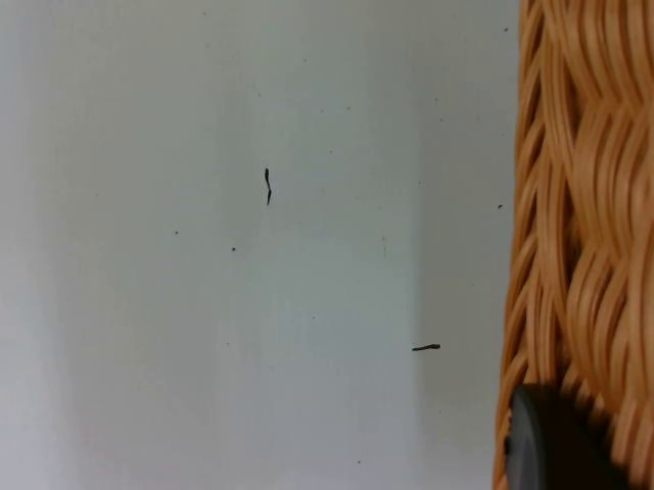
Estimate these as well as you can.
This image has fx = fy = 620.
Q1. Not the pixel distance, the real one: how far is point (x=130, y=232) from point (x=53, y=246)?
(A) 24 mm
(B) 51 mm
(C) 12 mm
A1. A

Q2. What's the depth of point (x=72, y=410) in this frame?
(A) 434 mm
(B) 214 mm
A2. B

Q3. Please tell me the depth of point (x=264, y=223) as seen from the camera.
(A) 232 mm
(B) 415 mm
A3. A

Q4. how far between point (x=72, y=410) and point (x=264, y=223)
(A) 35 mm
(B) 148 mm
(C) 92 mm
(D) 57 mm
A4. C

